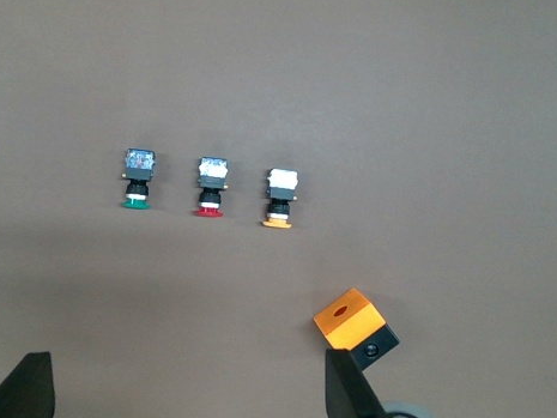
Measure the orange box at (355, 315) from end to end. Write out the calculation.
Real span ≈ 7.1 cm
Opposite edges: (326, 338), (372, 304)
Span in pixels = √((372 - 326)² + (338 - 304)²) = 57 px
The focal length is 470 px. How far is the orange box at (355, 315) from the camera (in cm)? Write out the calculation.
Distance = focal length × real span / span in pixels = 470 × 7.1 / 57 = 58.5 cm
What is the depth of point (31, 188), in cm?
63.7
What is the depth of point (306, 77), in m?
0.63
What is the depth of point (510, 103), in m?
0.64
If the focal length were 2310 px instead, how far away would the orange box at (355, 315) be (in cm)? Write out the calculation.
Distance = focal length × real span / span in pixels = 2310 × 7.1 / 57 = 287.7 cm
